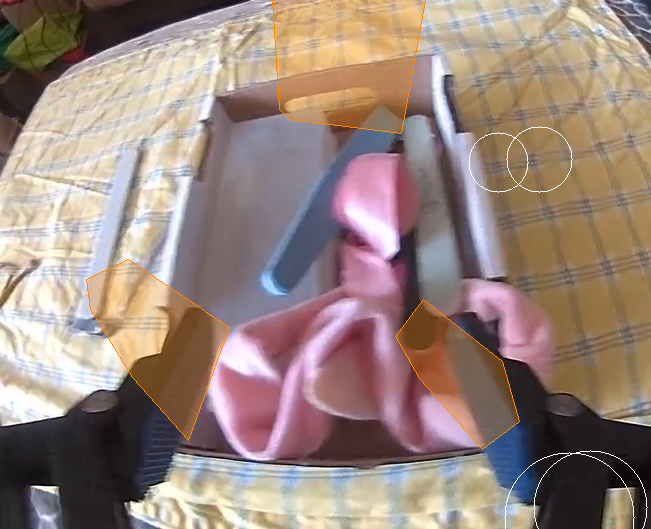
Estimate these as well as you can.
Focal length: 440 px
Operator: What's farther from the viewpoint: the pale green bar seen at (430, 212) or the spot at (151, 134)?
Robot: My answer is the spot at (151, 134).
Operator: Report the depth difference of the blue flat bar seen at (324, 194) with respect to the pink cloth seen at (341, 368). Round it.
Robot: 0.06 m farther.
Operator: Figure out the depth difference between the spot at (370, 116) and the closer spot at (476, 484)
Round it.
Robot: Approximately 0.10 m.
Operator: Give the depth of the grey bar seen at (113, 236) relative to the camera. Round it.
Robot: 0.36 m from the camera.
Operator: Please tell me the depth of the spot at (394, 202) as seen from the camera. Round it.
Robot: 0.22 m, roughly.
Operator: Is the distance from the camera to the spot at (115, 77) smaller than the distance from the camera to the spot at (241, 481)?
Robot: No.
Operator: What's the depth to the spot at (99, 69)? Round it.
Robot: 0.52 m.
